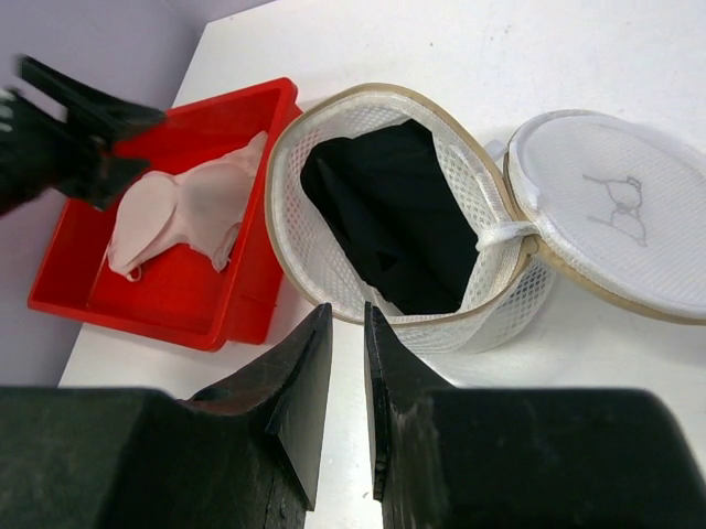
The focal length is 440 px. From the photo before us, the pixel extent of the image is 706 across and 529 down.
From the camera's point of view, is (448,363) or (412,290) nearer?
(412,290)

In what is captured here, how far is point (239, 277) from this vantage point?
1.317ft

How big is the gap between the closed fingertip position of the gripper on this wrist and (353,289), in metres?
0.147

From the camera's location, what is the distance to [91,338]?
0.648 metres

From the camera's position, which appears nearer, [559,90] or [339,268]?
[339,268]

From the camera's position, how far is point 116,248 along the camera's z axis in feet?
2.032

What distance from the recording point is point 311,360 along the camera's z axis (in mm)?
97

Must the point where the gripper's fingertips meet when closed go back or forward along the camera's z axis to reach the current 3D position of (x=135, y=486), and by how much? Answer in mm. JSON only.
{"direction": "back", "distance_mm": 118}

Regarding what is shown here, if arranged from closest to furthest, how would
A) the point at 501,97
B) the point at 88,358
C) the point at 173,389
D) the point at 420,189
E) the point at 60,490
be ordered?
1. the point at 60,490
2. the point at 420,189
3. the point at 501,97
4. the point at 173,389
5. the point at 88,358

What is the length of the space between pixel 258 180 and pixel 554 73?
0.287m

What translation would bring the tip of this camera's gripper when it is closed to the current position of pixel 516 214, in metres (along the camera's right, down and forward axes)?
(0.089, -0.044, 0.085)

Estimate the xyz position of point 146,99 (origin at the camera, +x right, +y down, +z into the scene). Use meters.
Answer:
(-0.383, -0.289, 0.763)

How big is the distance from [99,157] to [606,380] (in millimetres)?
454

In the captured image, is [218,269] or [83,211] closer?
[218,269]

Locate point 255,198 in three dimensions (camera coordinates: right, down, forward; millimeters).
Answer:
(-103, -61, 417)

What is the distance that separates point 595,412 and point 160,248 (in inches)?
24.99

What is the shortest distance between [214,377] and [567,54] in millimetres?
477

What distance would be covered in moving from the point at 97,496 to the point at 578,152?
30.4cm

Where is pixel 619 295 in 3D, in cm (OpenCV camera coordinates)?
(12.8, 1.7, 21.4)

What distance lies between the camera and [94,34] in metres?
0.684

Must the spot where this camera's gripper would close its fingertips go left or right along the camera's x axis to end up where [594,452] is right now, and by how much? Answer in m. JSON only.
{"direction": "right", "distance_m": 0.022}

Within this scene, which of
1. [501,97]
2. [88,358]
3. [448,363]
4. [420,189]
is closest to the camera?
[420,189]

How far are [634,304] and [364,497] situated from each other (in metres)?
0.252

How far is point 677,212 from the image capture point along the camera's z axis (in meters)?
0.273

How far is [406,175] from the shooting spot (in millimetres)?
298

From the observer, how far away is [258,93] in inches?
18.58

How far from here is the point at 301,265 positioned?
0.927ft
